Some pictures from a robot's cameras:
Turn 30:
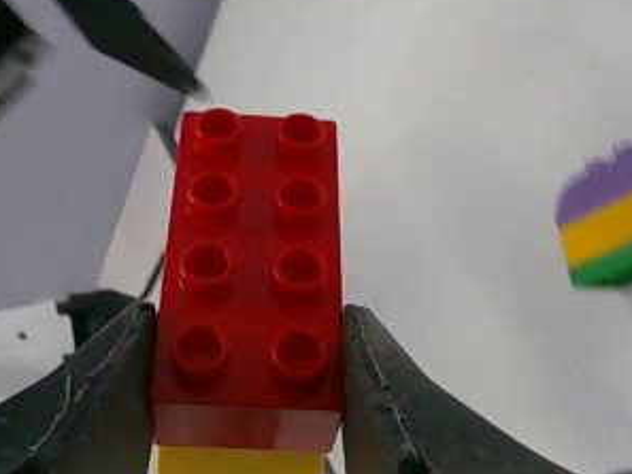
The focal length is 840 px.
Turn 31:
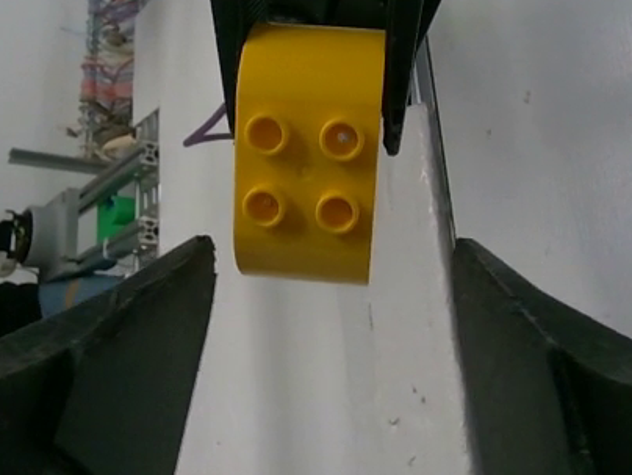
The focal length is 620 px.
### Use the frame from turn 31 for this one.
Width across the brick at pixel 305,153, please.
31 millimetres.

